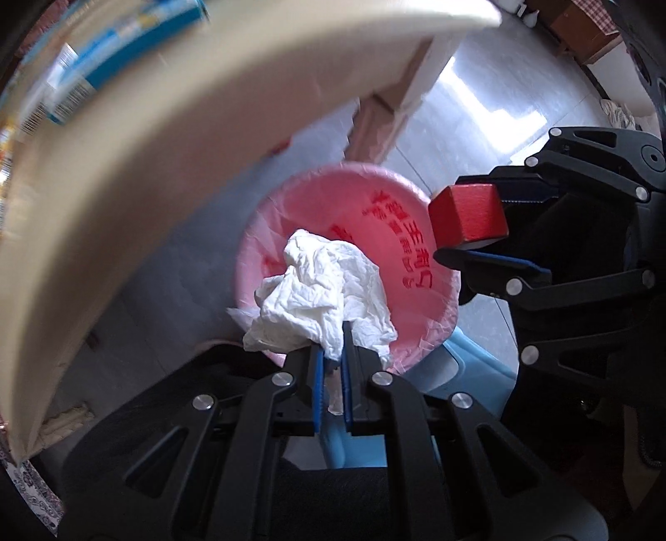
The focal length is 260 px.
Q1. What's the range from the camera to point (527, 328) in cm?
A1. about 7.6 centimeters

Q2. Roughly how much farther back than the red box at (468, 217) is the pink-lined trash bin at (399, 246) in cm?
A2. about 29.4 centimeters

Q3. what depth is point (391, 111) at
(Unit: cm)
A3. about 28.0 centimeters

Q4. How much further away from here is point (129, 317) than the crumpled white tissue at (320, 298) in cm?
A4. about 39.5 centimeters

